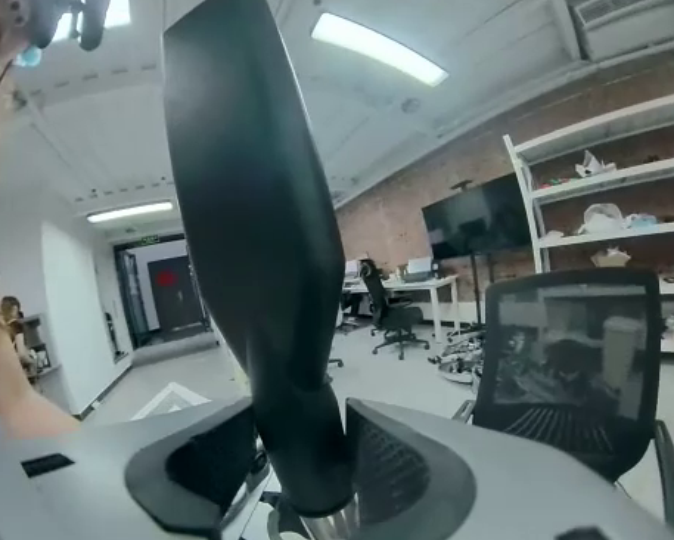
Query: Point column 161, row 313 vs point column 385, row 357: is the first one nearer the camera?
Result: No.
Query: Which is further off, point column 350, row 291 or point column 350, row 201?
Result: Point column 350, row 201.
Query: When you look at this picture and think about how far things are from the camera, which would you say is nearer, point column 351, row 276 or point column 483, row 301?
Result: Point column 483, row 301.
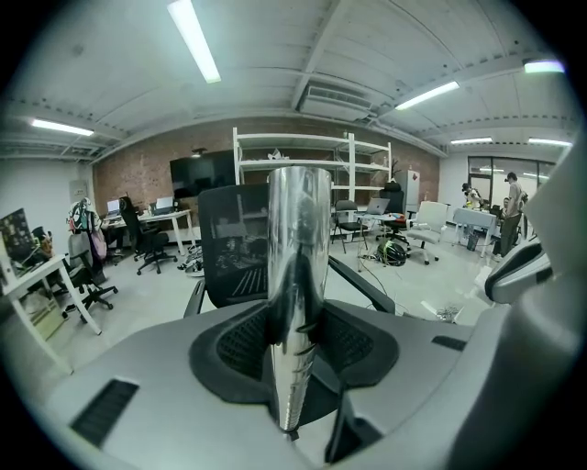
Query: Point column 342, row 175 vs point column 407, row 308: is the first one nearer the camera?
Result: No.
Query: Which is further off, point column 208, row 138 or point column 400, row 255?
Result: Point column 208, row 138.
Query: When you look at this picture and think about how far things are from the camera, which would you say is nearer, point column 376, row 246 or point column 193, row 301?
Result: Point column 193, row 301.
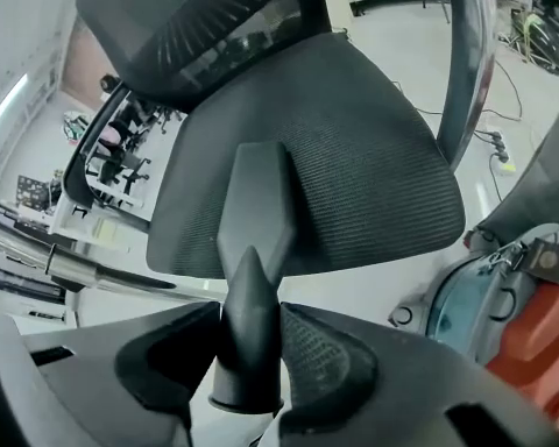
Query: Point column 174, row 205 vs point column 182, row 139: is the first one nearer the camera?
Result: Yes.
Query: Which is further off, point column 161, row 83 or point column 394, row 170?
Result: Point column 161, row 83.
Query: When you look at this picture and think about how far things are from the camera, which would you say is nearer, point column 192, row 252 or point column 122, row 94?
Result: Point column 192, row 252.
